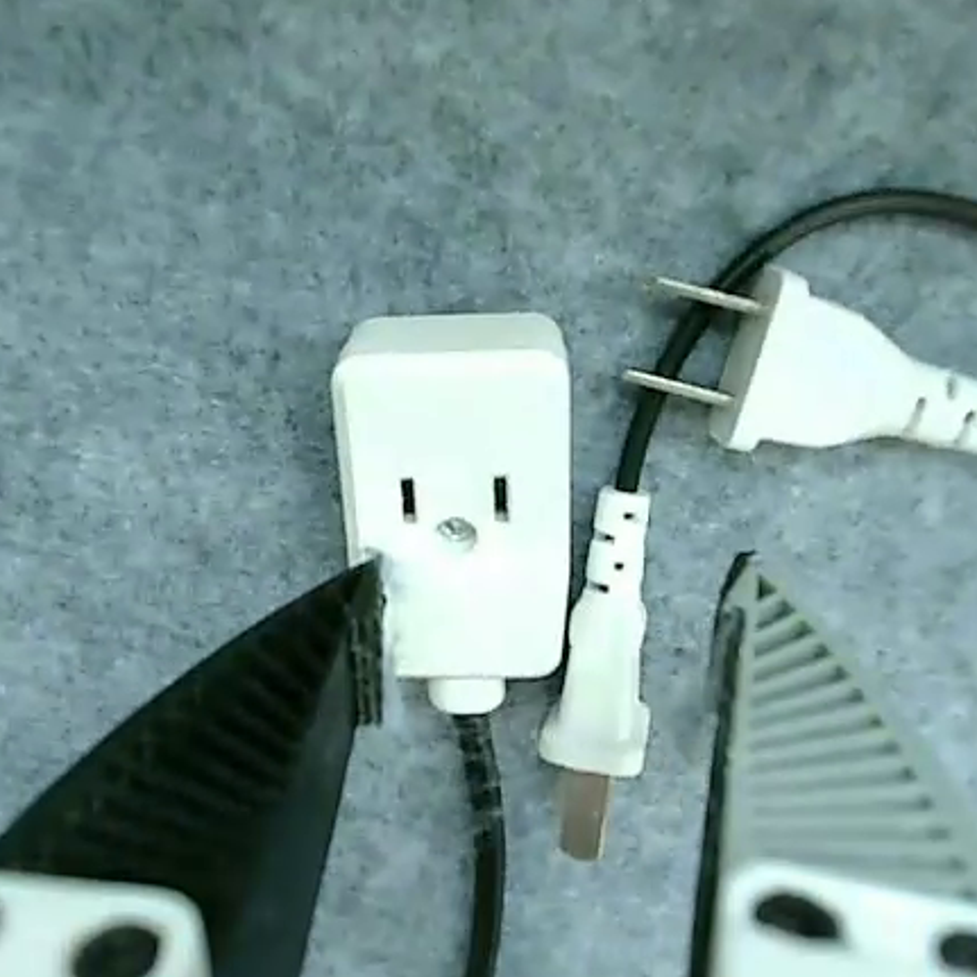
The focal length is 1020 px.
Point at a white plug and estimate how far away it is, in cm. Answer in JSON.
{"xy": [452, 404], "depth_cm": 13.6}
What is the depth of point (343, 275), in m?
0.15
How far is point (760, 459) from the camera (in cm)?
15.5
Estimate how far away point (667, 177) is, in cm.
14.5
